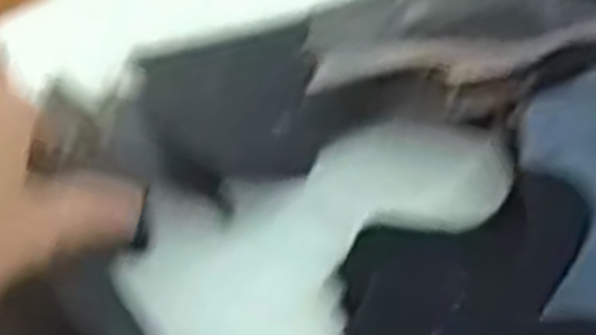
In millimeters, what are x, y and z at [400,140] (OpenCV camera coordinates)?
(45, -12, 549)

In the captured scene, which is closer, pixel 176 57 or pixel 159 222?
pixel 159 222

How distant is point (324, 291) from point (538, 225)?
9.3cm

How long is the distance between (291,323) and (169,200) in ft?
0.25

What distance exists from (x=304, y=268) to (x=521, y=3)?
194mm

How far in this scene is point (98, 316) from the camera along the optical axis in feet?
1.42

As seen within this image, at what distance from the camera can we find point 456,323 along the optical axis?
1.533ft

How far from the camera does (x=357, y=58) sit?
0.58m

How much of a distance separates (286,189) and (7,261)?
17.4 cm

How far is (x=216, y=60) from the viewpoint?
60.0 centimetres

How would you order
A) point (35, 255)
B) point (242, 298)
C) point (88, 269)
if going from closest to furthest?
1. point (35, 255)
2. point (88, 269)
3. point (242, 298)

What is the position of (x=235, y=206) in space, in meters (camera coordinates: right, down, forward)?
(-0.026, 0.017, 0.519)

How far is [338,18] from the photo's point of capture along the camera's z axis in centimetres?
62.8

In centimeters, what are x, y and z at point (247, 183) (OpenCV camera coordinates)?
(-2.1, 0.7, 52.8)

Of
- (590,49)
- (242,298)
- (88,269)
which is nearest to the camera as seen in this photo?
(88,269)

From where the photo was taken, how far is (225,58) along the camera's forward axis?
600 millimetres

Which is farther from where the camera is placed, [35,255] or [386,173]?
[386,173]

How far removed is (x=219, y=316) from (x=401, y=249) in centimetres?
7.7

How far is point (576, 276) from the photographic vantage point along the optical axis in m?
0.49

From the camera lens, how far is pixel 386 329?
1.511 feet

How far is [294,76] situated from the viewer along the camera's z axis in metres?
0.58

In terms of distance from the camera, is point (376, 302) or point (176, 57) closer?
point (376, 302)

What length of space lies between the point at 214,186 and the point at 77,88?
73 millimetres
